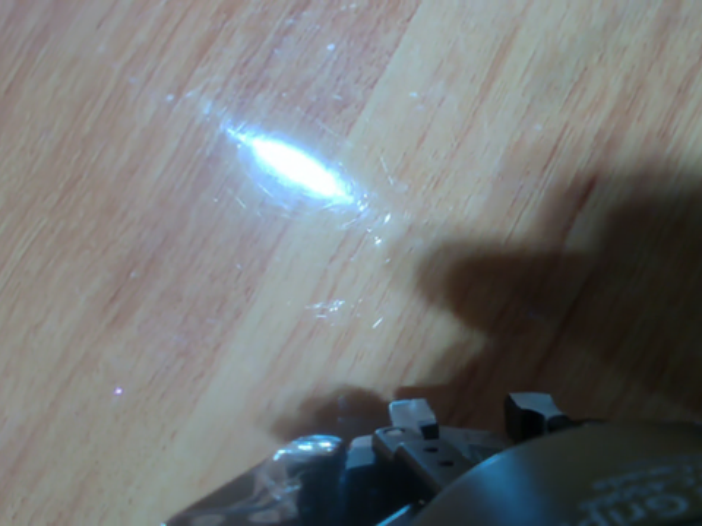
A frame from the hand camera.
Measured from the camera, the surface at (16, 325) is 9.5 inches away.
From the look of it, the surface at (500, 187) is 9.2 inches from the camera.
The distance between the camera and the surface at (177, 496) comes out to 9.6 inches.
